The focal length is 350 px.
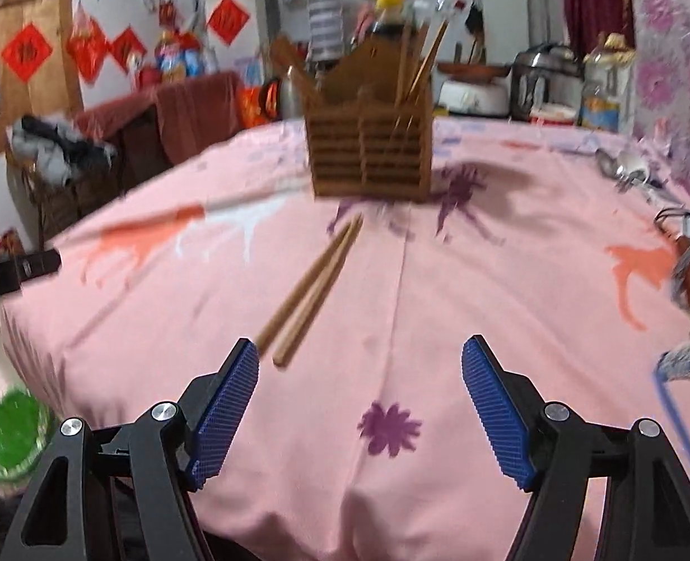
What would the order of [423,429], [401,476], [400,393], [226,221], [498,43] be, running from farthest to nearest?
1. [498,43]
2. [226,221]
3. [400,393]
4. [423,429]
5. [401,476]

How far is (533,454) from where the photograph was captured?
0.207ft

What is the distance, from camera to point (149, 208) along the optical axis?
0.473 metres

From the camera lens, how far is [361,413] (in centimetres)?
17.3

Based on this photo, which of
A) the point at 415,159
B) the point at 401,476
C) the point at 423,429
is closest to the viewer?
the point at 401,476

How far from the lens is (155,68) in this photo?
1430 millimetres

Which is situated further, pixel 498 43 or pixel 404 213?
pixel 498 43

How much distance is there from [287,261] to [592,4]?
1.183 meters

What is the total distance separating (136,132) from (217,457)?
7.595 feet

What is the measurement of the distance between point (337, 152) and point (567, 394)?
342 millimetres

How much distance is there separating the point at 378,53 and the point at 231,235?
0.279 meters

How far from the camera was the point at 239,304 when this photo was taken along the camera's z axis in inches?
10.38

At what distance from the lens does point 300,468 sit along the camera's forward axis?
147mm

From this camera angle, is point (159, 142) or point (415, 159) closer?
point (415, 159)

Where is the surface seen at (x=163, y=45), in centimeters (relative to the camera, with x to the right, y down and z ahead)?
(-108.3, -132.6, 145.0)

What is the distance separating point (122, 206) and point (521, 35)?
2.416m

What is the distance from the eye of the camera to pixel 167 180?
59.2 centimetres

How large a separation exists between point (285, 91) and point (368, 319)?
3.609ft

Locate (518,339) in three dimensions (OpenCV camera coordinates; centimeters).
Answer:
(11.0, 3.9, 19.9)

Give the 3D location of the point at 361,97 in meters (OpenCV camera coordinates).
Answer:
(0.017, -0.200, 0.339)

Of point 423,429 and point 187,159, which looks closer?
point 423,429

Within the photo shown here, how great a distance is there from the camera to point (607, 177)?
1.338 ft

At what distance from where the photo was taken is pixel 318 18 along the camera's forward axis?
1828mm
